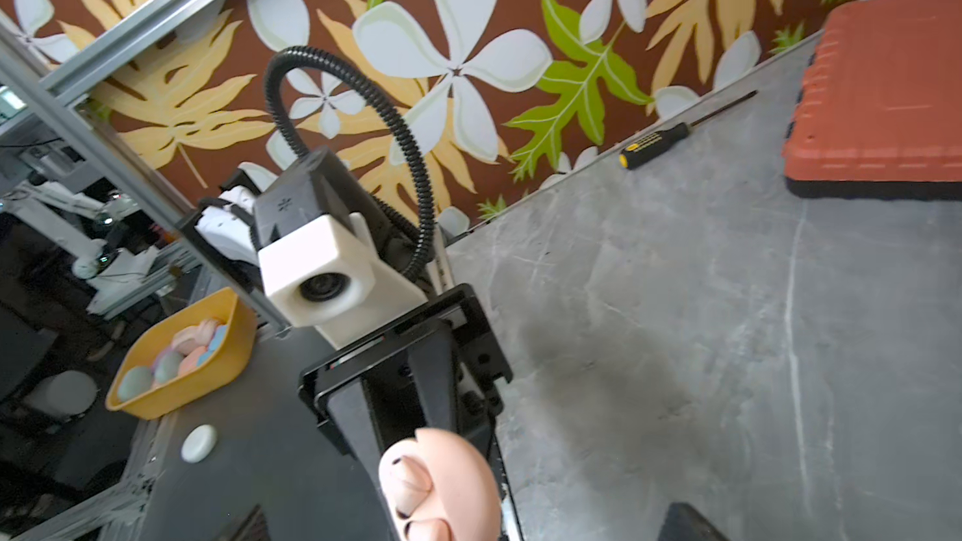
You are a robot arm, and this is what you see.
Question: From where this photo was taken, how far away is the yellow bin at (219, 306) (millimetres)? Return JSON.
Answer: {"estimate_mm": 758}

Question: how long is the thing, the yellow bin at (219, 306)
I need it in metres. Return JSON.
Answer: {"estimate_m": 0.271}

